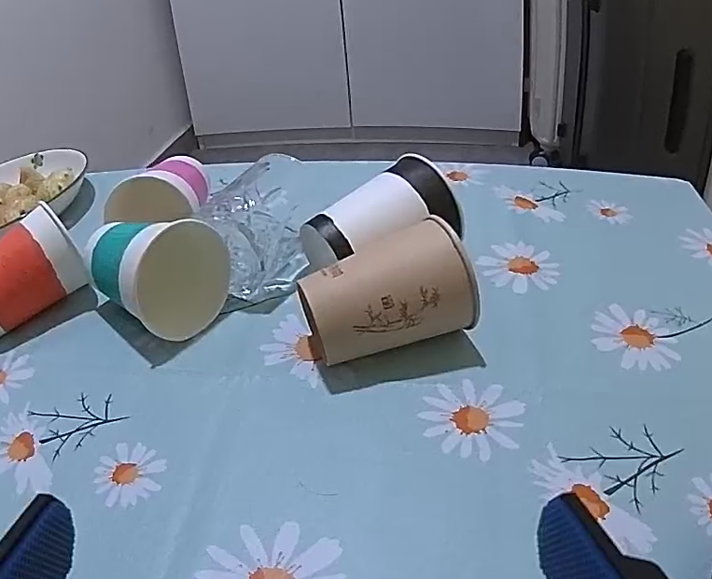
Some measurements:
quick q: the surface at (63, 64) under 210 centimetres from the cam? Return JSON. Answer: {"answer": true}
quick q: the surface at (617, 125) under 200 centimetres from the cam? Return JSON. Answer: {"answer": true}
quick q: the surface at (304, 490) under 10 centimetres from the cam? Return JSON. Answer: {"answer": false}
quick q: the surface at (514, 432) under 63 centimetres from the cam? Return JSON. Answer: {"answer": true}
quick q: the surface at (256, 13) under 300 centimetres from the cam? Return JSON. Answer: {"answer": true}
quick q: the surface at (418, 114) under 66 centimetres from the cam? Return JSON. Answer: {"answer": false}
